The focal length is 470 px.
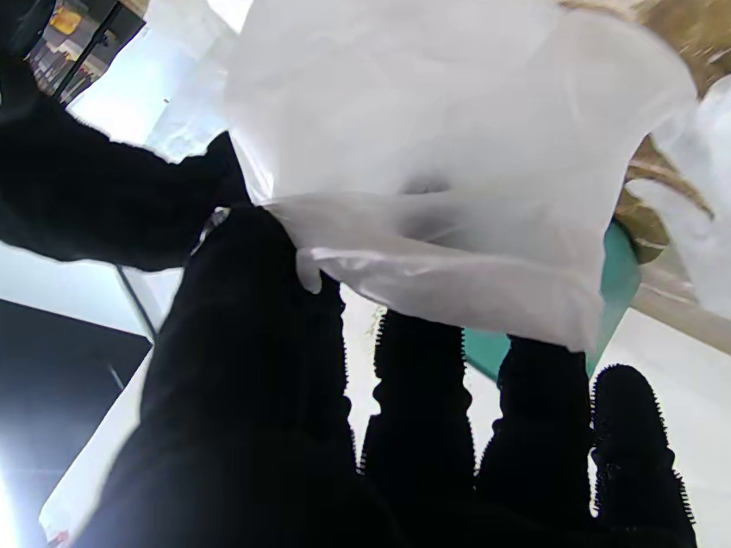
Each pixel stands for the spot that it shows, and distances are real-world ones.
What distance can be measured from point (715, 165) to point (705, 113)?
0.022 meters

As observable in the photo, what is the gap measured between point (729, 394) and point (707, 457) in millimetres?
75

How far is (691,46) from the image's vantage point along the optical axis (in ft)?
0.497

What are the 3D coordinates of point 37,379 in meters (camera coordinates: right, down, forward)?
(-1.918, 0.618, 2.873)

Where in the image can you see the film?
(432,169)

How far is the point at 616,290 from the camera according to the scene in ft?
1.209

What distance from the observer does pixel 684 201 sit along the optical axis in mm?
243

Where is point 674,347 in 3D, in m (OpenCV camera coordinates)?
(0.378, 0.090, 0.552)

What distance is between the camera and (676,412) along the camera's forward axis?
0.528 meters

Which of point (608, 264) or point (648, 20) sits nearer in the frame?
point (648, 20)

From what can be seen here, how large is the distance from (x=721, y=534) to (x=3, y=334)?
3.482 metres

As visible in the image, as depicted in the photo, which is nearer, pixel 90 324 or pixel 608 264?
pixel 608 264

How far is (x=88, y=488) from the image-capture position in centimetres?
129.6

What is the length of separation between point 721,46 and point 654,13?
2.4cm

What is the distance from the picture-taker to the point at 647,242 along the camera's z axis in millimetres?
335

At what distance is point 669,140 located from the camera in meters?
0.200

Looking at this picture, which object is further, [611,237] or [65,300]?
[65,300]

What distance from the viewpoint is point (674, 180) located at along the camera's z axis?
0.231 m
